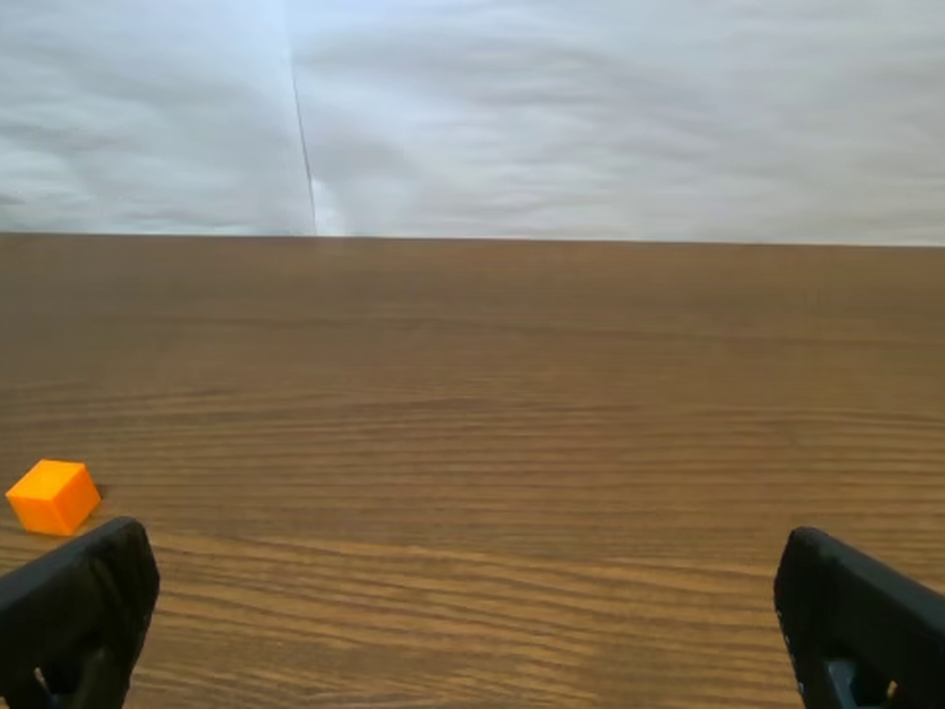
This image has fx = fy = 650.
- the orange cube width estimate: 4.3 cm
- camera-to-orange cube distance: 31.5 cm
